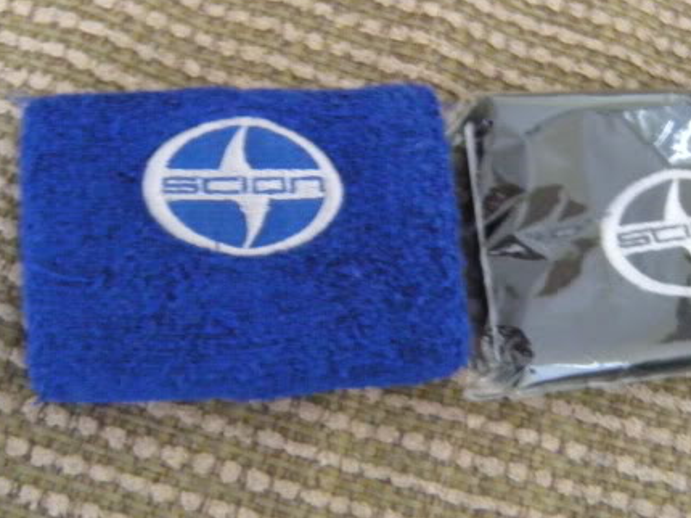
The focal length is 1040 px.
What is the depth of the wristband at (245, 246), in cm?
24.3
